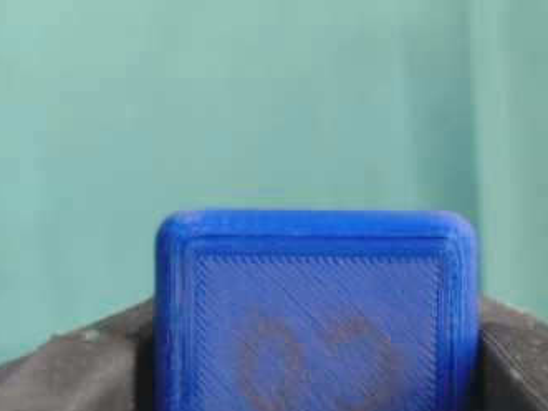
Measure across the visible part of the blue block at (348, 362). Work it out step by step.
Real size ~ 4.2 cm
Endpoints: (155, 361), (473, 364)
Size in the image = sqrt((473 - 155)**2 + (364 - 361)**2) = 318 px
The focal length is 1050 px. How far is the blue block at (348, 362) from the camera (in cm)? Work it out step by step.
Depth = focal length * real size / size in the image = 1050 * 4.2 / 318 = 13.9 cm
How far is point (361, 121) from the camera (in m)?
0.471
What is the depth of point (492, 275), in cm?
44.7
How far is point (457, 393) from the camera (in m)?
0.139
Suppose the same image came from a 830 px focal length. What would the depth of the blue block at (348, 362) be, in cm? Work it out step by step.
Depth = focal length * real size / size in the image = 830 * 4.2 / 318 = 11.0 cm
